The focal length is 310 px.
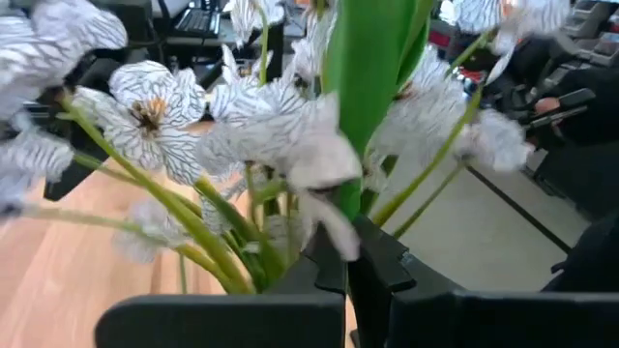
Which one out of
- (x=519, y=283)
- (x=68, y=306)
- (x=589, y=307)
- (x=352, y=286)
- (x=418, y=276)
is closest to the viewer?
(x=589, y=307)

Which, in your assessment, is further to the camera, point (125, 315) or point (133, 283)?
point (133, 283)

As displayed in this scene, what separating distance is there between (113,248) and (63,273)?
5.8 centimetres

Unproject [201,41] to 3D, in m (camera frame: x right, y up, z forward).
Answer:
(-0.418, 0.519, 1.179)

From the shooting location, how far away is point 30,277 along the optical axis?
37.1cm

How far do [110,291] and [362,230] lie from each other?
39.5cm

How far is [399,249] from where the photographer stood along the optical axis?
0.245 ft

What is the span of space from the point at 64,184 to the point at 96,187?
274 millimetres

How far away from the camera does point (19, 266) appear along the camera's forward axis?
0.382 metres

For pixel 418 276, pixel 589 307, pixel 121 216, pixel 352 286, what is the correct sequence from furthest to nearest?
pixel 121 216
pixel 352 286
pixel 418 276
pixel 589 307

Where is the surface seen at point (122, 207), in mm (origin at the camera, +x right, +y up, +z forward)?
(-300, -46, 491)

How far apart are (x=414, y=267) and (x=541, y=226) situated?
266.3cm

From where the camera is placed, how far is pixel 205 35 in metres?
1.184

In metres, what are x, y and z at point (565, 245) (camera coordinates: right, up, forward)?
(1.657, -0.439, 2.026)

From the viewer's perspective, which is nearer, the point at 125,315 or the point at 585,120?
the point at 125,315

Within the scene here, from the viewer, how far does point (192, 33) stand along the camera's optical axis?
116.9 cm

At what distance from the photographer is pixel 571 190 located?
231.5 centimetres

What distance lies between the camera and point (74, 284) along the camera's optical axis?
0.369 m

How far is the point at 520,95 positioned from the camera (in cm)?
55.7

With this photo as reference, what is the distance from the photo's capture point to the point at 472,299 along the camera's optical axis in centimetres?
3.5

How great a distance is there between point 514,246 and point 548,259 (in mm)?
197

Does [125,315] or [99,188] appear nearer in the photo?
[125,315]

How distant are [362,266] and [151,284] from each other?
0.387 meters
